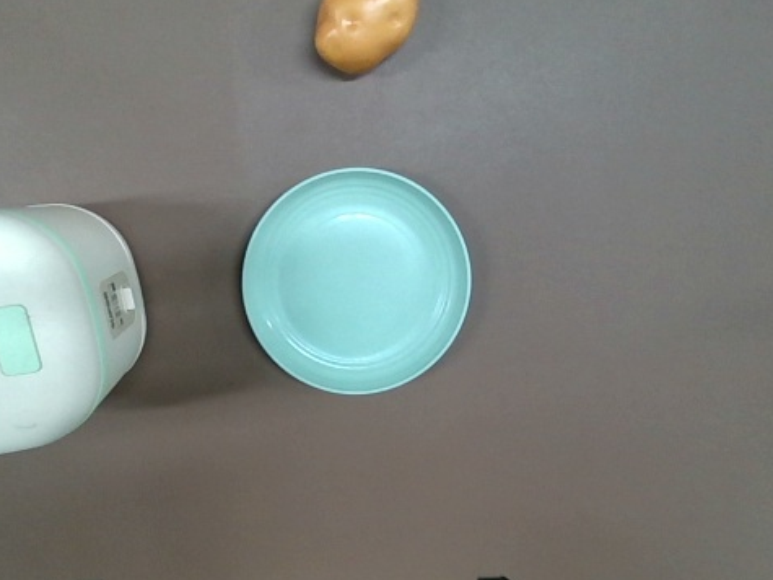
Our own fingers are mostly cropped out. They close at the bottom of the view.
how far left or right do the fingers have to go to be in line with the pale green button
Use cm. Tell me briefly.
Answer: 19.6cm to the left.
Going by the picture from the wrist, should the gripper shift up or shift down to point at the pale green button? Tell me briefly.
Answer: Up from the camera's view.
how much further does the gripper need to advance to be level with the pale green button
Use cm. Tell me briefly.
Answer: I'd say 24.1cm.
